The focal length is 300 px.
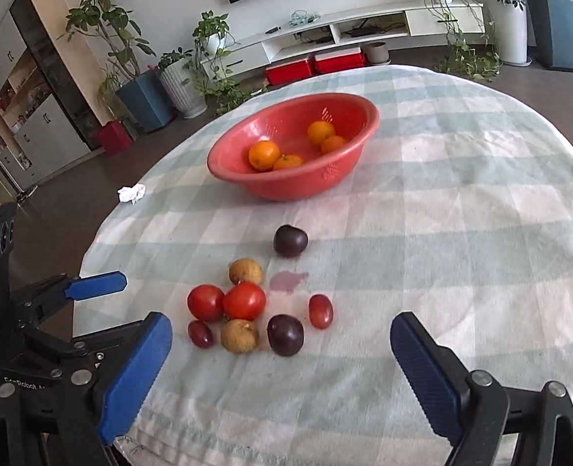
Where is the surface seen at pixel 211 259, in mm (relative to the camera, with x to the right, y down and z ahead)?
(-77, 27, 305)

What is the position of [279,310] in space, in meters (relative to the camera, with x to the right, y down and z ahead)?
(-0.005, 0.061, 0.235)

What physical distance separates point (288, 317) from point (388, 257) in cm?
9.5

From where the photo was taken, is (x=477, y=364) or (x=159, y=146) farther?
(x=159, y=146)

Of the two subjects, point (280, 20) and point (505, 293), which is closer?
point (505, 293)

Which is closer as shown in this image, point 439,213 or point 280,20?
point 439,213

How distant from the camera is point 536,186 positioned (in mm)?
216

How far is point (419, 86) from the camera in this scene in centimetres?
42.8

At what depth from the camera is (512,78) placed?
4.140ft

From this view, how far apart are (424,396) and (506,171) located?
272 mm

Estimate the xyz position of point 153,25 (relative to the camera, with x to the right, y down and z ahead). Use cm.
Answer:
(-115.5, -182.0, 200.0)

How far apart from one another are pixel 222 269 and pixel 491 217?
0.834 feet

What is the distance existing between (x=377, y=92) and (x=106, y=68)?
120.96 inches

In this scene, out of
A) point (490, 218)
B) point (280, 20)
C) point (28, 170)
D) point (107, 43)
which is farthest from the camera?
point (28, 170)

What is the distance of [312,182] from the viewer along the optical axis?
0.927ft

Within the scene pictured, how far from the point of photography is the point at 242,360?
21.3 centimetres

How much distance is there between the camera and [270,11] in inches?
73.06

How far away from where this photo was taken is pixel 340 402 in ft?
0.545

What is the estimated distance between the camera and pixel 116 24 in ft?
5.967

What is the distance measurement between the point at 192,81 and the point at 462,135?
7.655 feet

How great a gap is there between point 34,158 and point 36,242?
231.4cm

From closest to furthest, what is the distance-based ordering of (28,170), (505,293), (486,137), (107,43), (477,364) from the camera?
(477,364), (505,293), (486,137), (107,43), (28,170)

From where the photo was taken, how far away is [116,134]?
2456mm
